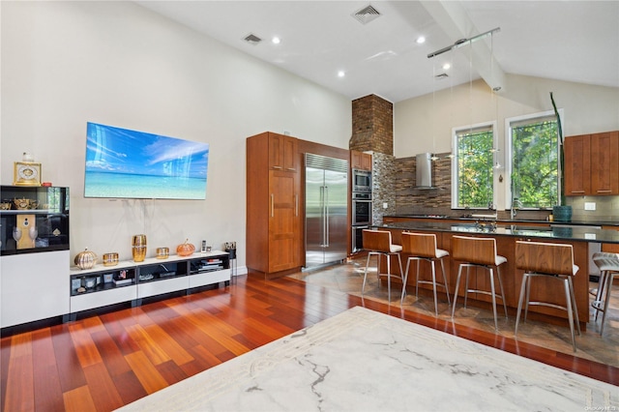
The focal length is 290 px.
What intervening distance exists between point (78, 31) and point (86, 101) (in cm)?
80

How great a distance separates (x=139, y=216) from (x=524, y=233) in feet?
15.1

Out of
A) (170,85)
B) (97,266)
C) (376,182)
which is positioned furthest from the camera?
(376,182)

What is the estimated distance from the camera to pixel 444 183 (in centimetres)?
664

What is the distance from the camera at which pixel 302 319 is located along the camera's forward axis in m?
3.00

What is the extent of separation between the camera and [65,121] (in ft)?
10.7

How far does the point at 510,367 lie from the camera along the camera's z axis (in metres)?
2.11

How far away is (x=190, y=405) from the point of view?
172 cm

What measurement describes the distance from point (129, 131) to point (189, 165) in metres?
0.82

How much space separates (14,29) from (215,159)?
8.16 ft

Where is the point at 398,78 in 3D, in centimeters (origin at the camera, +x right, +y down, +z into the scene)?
(189, -268, 605)

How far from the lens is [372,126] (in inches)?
271

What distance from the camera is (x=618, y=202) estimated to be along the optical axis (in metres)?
4.65

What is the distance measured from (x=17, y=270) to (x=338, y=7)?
4604 mm

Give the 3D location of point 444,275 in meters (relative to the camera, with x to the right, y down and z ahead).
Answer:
(1.58, 0.81, 3.36)

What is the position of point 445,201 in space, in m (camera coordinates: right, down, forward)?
(3.14, -0.10, 6.62)

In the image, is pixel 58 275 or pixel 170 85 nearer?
pixel 58 275

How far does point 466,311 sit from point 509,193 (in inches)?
144

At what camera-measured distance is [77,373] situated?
2.03 metres

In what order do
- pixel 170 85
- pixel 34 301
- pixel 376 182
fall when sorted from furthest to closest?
pixel 376 182 → pixel 170 85 → pixel 34 301

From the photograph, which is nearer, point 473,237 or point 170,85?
point 473,237

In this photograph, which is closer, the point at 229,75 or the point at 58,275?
the point at 58,275

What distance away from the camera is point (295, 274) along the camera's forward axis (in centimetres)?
498
